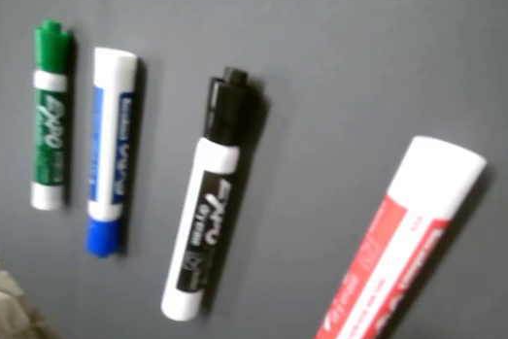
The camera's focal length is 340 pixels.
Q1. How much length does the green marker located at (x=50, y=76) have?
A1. 11.6cm

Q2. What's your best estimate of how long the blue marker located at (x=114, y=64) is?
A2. 11.2cm

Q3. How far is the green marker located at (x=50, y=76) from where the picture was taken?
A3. 19.5cm

